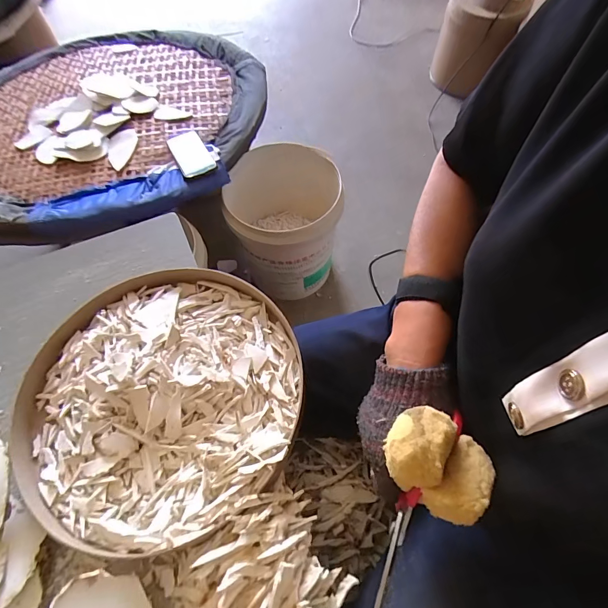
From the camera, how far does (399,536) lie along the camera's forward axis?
280 mm

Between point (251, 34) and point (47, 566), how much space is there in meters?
1.80

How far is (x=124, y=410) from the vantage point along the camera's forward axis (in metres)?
0.39

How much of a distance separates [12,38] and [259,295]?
1.92 m

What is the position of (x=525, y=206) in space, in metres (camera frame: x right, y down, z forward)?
(0.128, -0.057, 0.208)

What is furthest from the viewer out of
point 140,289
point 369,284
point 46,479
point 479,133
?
point 369,284

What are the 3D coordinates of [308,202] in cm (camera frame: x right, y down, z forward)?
(1.3, -29.9, 106.0)

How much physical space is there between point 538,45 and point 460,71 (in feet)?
4.10

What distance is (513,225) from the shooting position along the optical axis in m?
0.21

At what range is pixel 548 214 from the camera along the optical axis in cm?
19.3

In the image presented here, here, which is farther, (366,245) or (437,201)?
(366,245)

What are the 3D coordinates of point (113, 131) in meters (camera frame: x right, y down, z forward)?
(-0.464, -0.422, 0.878)

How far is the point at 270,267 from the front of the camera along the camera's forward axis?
918 millimetres

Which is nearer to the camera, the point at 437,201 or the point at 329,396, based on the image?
the point at 437,201

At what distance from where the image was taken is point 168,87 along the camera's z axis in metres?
0.98

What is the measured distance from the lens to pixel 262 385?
1.335 ft

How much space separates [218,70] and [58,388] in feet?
3.08

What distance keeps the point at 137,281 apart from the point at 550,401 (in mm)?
448

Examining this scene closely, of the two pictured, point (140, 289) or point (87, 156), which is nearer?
point (140, 289)

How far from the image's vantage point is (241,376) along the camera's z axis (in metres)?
0.40

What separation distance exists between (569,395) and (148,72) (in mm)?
1256

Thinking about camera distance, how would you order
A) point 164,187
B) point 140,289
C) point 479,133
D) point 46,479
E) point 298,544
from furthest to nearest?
point 164,187 → point 140,289 → point 46,479 → point 298,544 → point 479,133

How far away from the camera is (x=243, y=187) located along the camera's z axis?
960 mm
